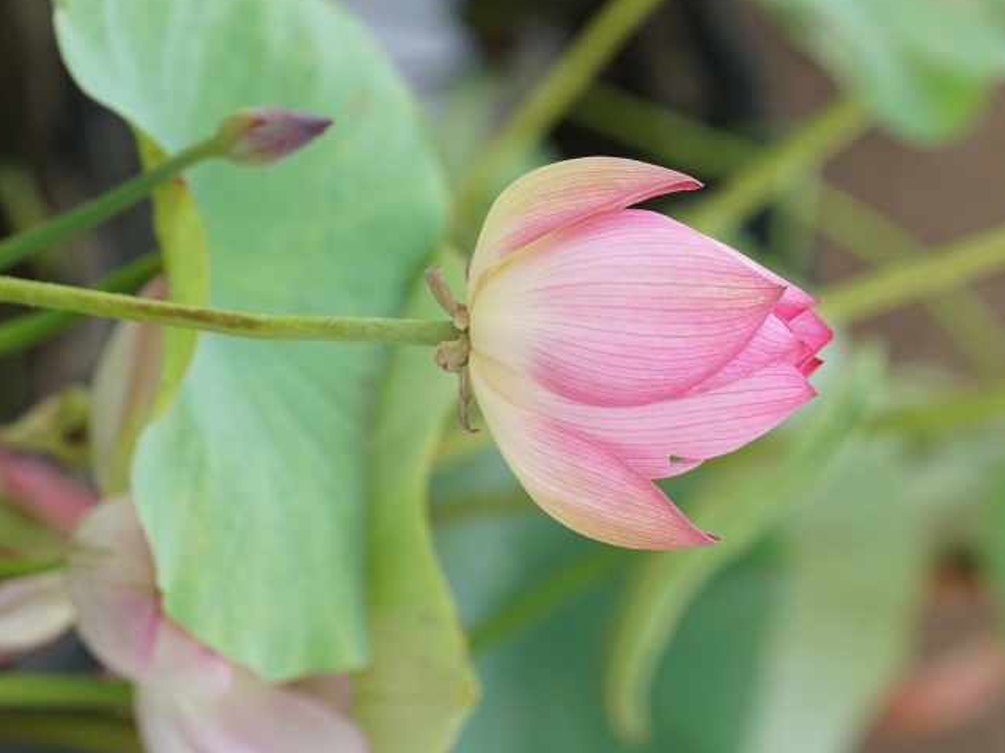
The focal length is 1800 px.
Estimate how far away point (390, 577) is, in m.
0.55
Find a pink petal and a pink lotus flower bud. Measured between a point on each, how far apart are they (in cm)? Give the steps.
Pink petal: pixel (677, 420), depth ≈ 39.1 cm
Pink lotus flower bud: pixel (625, 348), depth ≈ 39.2 cm
Gap in the image plane ≈ 1.9 cm
Depth gap = 39.2 - 39.1 = 0.1 cm
Total distance = √(gap in the image plane² + depth gap²) = √(1.9² + 0.1²) = 1.9 cm
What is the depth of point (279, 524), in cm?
52.6
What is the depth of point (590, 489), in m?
0.39
